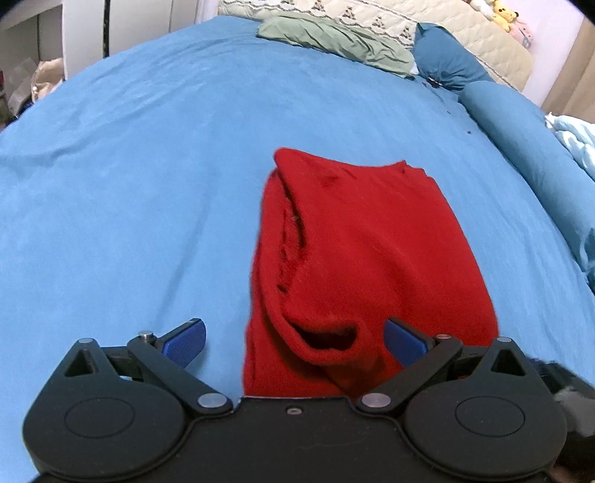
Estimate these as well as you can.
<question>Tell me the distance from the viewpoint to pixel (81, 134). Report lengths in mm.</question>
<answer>I'd estimate 254 millimeters.</answer>
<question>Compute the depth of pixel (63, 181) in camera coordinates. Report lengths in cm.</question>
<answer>Maybe 20.9 centimeters.</answer>
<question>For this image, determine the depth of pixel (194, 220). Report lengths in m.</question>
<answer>Looks like 0.229 meters.</answer>
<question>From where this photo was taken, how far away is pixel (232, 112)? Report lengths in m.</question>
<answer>0.356 meters or so.</answer>
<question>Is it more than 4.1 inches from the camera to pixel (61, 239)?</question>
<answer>Yes</answer>
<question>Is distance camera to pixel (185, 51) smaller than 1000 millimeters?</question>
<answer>Yes</answer>
